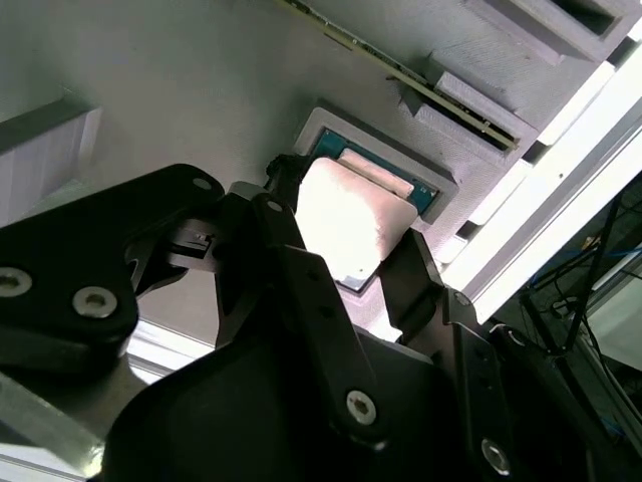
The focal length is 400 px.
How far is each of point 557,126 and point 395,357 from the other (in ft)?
0.368

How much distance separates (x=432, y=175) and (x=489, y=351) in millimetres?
64

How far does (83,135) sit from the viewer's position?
143mm

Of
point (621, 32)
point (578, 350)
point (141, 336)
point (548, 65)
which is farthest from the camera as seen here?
point (578, 350)

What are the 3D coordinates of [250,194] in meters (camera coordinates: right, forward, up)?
(-0.021, 0.123, 0.013)

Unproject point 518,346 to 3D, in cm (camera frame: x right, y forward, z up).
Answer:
(5.5, 11.0, -3.0)

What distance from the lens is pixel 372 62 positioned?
130mm

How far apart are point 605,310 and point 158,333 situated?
4.078ft

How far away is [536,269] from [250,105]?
0.141m

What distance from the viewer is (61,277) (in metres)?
0.065

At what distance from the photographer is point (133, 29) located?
128 millimetres

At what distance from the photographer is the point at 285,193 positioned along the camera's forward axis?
128mm

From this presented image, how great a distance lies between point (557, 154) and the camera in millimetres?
150

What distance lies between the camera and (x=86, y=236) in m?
0.075

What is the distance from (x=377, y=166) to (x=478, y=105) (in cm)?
3.8

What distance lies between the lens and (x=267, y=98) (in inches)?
5.45

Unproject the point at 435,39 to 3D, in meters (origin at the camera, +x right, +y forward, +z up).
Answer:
(0.037, 0.125, 0.063)

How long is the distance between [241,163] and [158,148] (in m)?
0.031

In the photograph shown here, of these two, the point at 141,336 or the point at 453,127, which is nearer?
the point at 453,127

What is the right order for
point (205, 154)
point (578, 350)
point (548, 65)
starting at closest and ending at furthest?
point (548, 65) < point (205, 154) < point (578, 350)

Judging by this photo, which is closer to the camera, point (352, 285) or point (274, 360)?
point (274, 360)

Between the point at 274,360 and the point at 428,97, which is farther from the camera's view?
the point at 428,97

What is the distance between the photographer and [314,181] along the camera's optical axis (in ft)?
0.453
